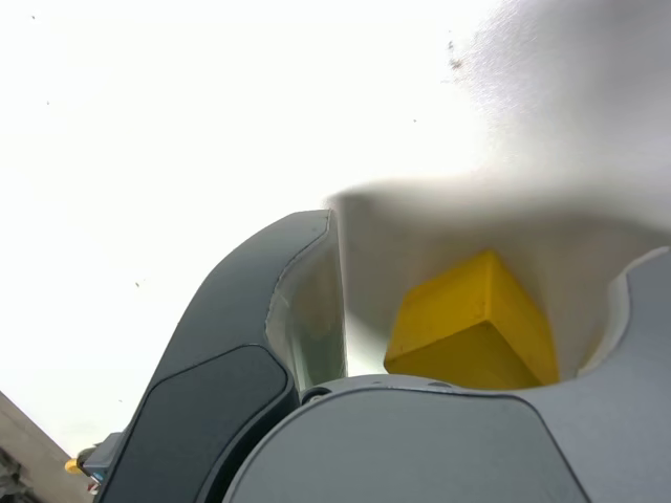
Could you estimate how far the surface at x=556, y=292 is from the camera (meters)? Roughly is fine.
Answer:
0.14
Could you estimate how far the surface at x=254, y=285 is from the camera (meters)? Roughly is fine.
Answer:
0.09
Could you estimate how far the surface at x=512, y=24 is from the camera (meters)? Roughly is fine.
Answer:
0.11
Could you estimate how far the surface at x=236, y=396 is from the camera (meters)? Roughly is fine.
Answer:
0.07
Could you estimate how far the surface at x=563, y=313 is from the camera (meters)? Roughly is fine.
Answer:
0.15
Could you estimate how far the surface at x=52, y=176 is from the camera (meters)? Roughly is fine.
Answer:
0.20
